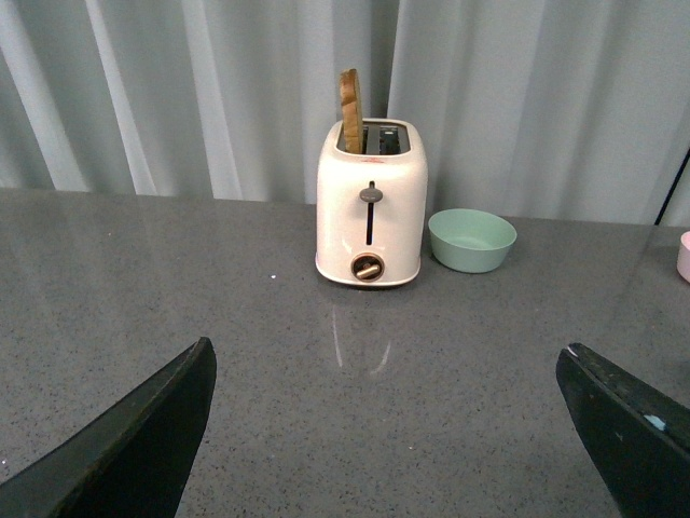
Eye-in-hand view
the spot at pixel (299,52) distance from lens: 63.5 cm.
the spot at pixel (360,442) vs the spot at pixel (616,313) farther: The spot at pixel (616,313).
Euclidean distance the spot at pixel (299,52) to the spot at pixel (680,417): 67.0 cm.
